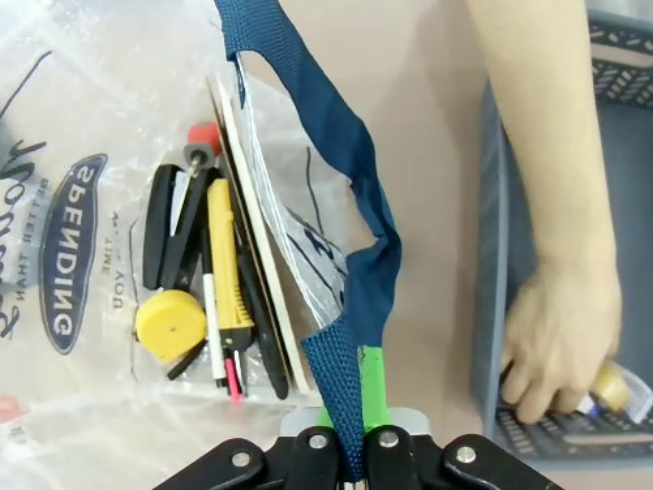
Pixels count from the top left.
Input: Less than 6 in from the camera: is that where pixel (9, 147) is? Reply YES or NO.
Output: NO
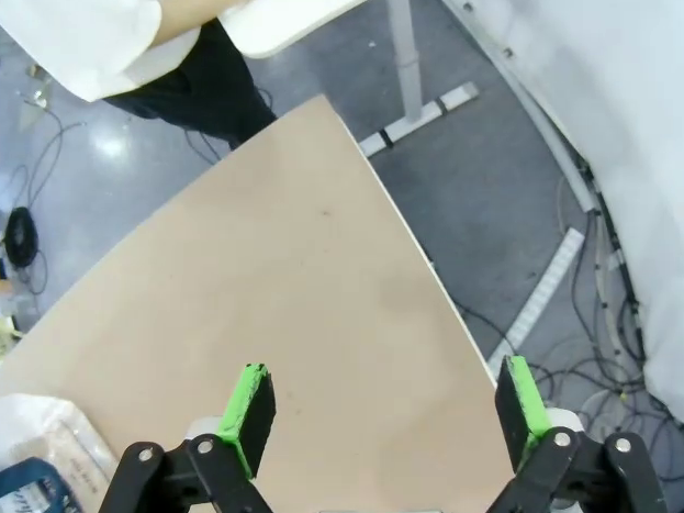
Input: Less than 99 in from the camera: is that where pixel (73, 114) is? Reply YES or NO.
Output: YES
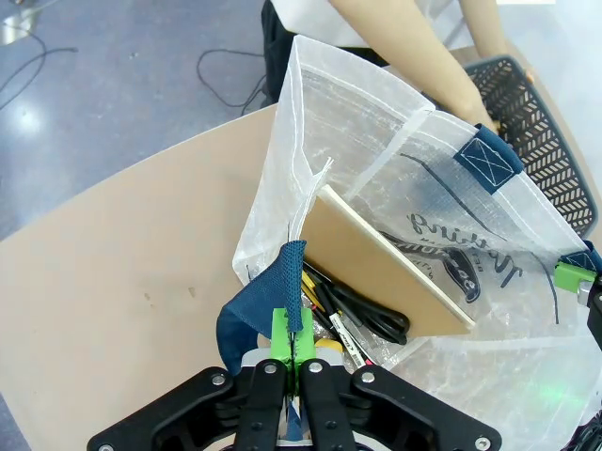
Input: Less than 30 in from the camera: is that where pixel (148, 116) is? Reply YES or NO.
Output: NO
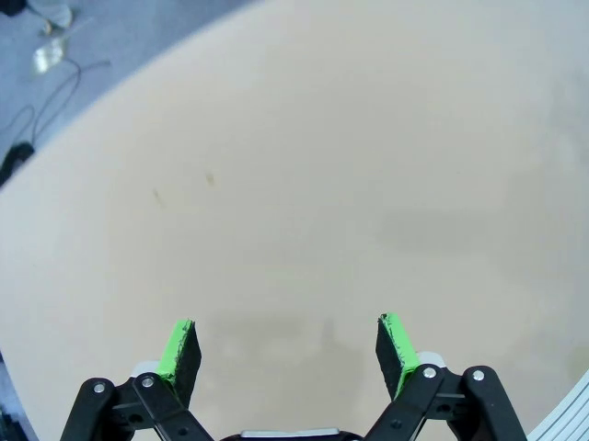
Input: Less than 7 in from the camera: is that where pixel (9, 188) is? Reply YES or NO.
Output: NO
